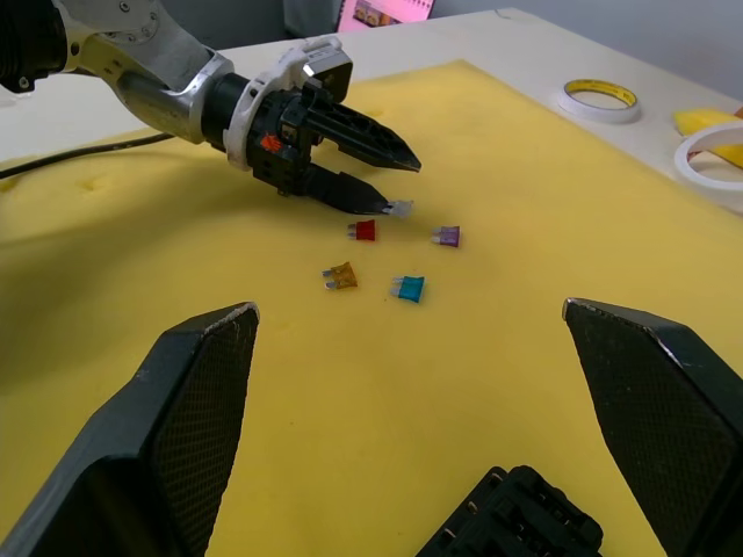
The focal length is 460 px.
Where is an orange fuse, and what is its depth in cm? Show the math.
Pixel: (339, 275)
Endpoints: (326, 280), (353, 273)
Size in the image = sqrt((353 - 326)^2 + (280 - 273)^2) = 28 px
Physical size ≈ 1.7 cm
Depth = focal length * physical size / size in the image = 460 * 1.7 / 28 = 27.9 cm
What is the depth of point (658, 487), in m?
0.07
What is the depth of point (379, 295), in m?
0.27
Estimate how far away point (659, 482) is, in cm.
7.2
